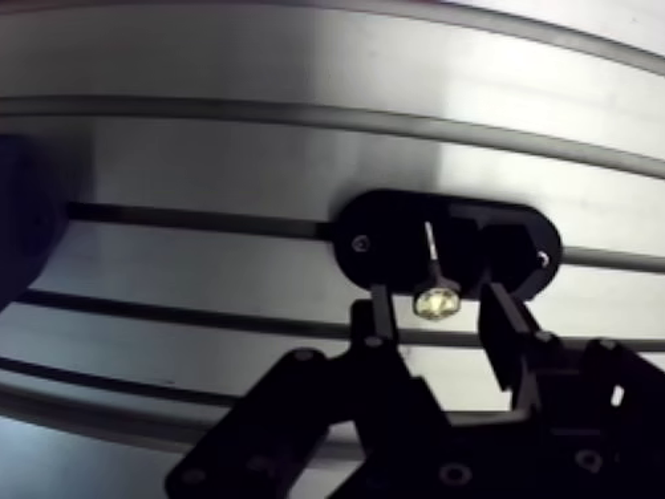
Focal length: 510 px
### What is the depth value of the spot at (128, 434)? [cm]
approx. 26.4 cm

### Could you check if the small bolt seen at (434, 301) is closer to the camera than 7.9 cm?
no

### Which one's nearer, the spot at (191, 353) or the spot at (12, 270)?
the spot at (12, 270)

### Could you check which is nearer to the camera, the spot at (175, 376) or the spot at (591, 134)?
the spot at (591, 134)

